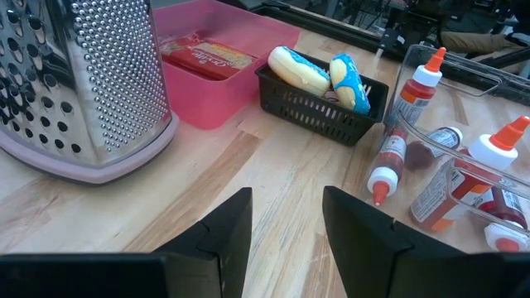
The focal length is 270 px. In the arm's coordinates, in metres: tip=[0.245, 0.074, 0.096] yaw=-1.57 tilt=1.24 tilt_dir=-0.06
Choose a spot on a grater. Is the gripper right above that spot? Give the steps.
Grater: pixel (82, 74)
Spot straight below the gripper: below the picture
Gap right in the picture ≈ -0.129 m
Gap up in the picture ≈ 0.089 m
Picture right, in the arm's axes = (cos(yaw), sin(yaw)) = (cos(-1.57), sin(-1.57)) = (0.001, -1.000)
Picture up, in the arm's axes = (-sin(yaw), cos(yaw)) = (1.000, 0.001)
Move = gap right * picture right + gap up * picture up = -0.129 * (0.001, -1.000) + 0.089 * (1.000, 0.001) = (0.089, 0.129) m
Goal = tip + move = (0.245, 0.074) + (0.089, 0.129) = (0.334, 0.203) m
Distance to move = sqrt(0.089^2 + 0.129^2) = 0.157 m
Lined up (within 0.02 m)? 0.157 >= 0.02, so no
